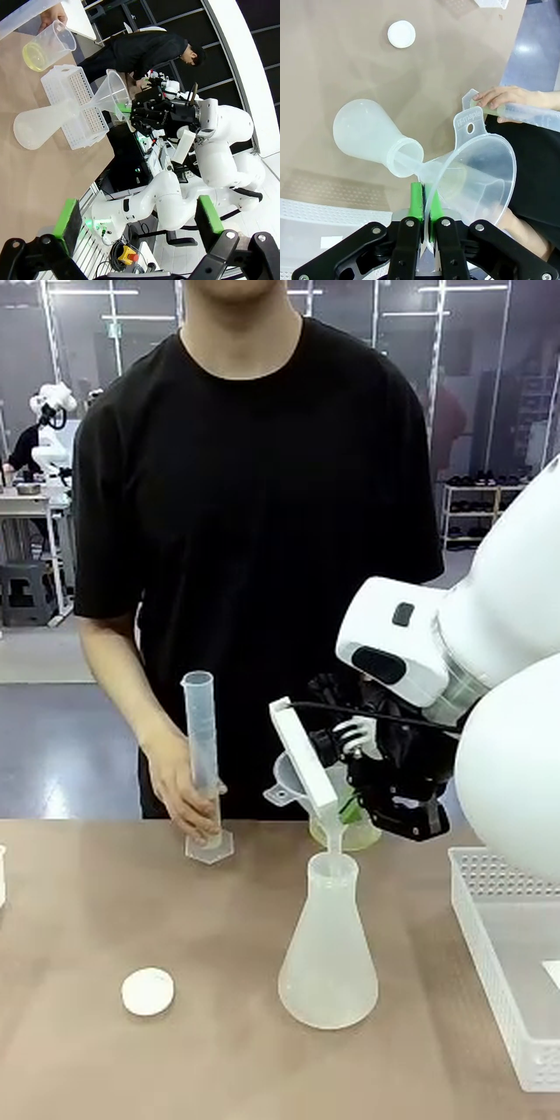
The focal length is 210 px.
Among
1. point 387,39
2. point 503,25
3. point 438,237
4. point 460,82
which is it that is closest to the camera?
point 438,237

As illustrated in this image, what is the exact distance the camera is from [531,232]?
1.501 ft

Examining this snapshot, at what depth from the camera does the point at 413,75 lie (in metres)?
0.411

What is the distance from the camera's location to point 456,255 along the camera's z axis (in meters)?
0.077

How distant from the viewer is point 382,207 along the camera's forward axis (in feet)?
1.497

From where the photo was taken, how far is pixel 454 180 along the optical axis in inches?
7.19

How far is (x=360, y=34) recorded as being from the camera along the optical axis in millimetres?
325

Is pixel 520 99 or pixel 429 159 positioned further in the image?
pixel 429 159

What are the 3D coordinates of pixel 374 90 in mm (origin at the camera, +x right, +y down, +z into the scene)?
(-83, -90, 372)

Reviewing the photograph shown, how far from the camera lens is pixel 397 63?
383 millimetres

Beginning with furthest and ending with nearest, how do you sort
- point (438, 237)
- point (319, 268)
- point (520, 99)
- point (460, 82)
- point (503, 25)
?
point (503, 25) → point (460, 82) → point (520, 99) → point (438, 237) → point (319, 268)

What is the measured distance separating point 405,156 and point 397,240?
156 millimetres

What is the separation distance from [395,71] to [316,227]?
1.146 feet

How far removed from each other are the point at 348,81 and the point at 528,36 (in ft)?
8.706

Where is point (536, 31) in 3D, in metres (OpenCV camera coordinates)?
(1.570, -1.460, 2.283)

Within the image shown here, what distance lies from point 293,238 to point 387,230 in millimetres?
379

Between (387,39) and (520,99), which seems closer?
(387,39)

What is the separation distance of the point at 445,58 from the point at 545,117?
0.246m

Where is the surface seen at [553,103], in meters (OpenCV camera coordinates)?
(0.320, -0.086, 0.430)

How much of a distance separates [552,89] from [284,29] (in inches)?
145.60

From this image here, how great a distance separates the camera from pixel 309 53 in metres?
0.286

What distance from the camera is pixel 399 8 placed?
34.8cm

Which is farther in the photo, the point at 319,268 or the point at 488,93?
the point at 488,93
